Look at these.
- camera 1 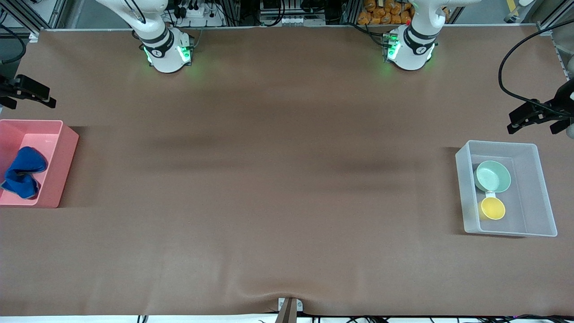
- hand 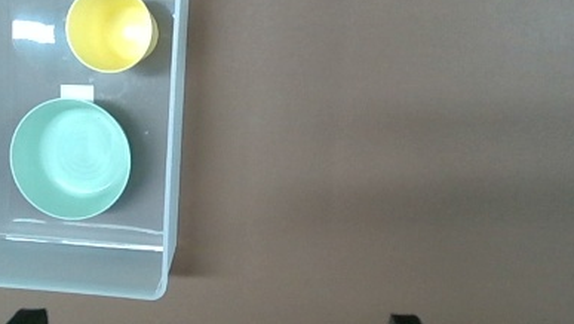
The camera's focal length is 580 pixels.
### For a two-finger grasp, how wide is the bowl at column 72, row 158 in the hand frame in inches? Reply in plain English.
It's about 4.7 inches across.

